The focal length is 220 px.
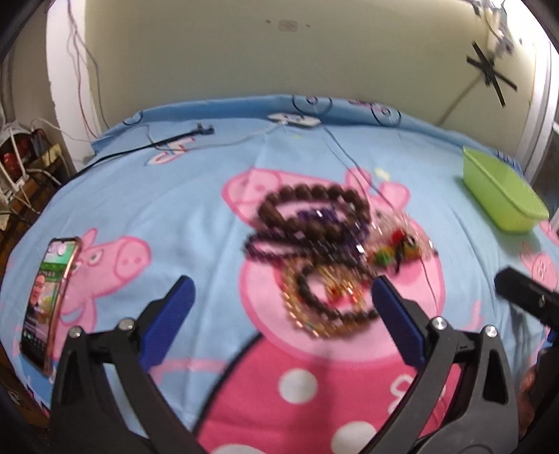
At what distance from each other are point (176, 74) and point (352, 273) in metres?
0.520

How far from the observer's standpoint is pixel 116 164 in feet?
0.960

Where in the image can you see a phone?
(48,300)

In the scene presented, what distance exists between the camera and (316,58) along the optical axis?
33.6 centimetres

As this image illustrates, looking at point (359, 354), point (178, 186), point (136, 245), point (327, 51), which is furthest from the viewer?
point (327, 51)

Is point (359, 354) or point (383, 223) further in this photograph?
point (383, 223)

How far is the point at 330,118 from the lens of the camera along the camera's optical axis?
1.295 feet

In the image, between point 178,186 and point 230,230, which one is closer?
point 230,230

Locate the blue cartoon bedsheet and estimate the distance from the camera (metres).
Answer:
(174, 196), 0.226 metres

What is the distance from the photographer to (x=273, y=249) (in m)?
0.177

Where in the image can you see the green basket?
(499, 196)

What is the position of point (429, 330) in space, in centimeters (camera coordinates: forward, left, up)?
(6.1, -5.7, -4.2)

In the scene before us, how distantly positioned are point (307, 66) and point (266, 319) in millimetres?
439

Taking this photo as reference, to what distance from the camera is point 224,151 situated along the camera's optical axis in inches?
11.88

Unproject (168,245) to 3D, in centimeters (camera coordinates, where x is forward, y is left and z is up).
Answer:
(17.6, 10.3, -2.2)

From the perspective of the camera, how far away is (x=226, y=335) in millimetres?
125

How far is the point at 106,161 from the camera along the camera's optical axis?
30.3 centimetres

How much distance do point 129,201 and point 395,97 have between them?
525 mm

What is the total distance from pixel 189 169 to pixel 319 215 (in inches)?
7.38

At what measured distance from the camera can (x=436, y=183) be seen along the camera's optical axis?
0.850 ft

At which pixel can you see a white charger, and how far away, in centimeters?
(293, 121), 37.3 centimeters
